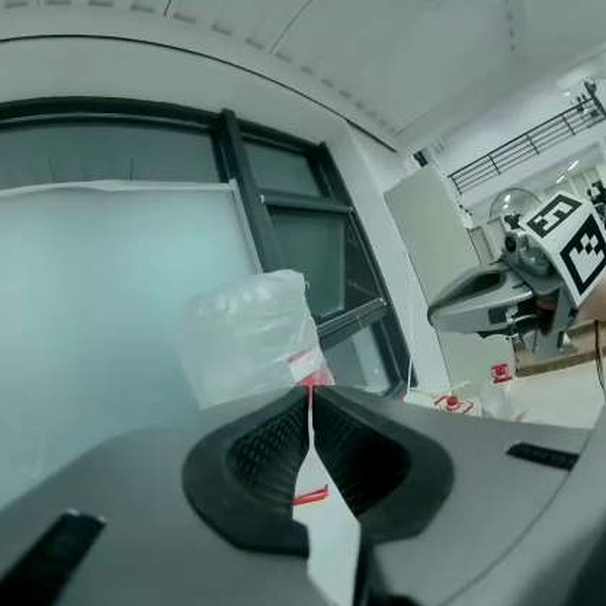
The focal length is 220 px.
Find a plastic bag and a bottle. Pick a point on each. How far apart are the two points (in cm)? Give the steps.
Plastic bag: at (247, 333), depth ≈ 31.5 cm
Bottle: at (493, 396), depth ≈ 93.5 cm
Difference in the image plane ≈ 130.3 cm
Depth difference = 93.5 − 31.5 = 62.0 cm
Total distance = √(difference in the image plane² + depth difference²) = √(130.3² + 62.0²) = 144.3 cm
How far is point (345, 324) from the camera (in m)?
1.26
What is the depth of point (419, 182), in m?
1.30
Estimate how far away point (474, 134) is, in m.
4.18
